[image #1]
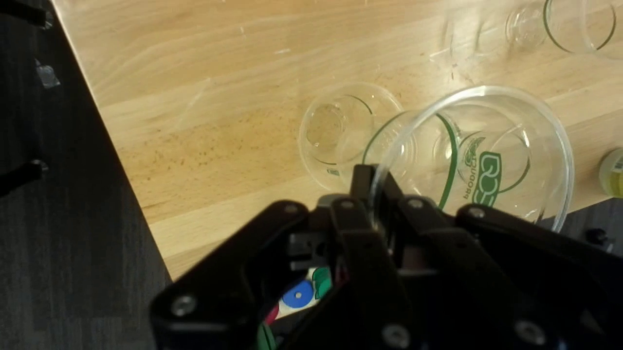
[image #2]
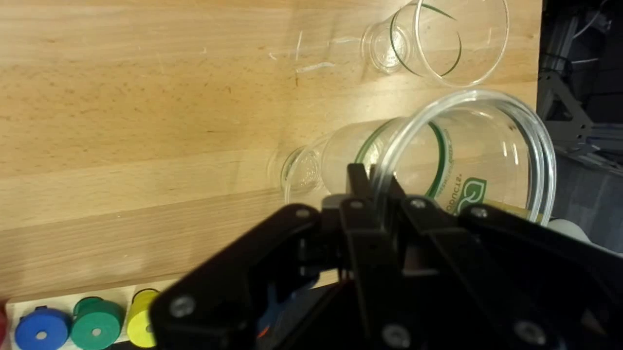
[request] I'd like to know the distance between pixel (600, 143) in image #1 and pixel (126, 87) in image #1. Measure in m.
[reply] 0.555 meters
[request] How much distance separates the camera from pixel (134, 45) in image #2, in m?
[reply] I'd estimate 0.300 meters.
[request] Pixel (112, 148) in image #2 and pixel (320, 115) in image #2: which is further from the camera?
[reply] The farther one is pixel (320, 115) in image #2.
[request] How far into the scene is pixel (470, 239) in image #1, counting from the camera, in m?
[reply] Somewhere near 0.099 meters.
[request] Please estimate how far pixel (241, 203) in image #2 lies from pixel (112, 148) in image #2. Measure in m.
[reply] Straight line: 0.121 meters.
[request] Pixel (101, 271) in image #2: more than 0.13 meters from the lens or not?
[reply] Yes.
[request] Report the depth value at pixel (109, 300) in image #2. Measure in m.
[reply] Somewhere near 0.315 meters.
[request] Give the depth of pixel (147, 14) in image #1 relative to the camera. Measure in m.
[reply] Somewhere near 0.347 meters.
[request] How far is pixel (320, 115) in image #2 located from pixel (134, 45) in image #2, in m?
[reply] About 0.174 meters, straight-line.
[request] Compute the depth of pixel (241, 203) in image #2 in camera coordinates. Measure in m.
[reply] 0.344 meters, roughly.
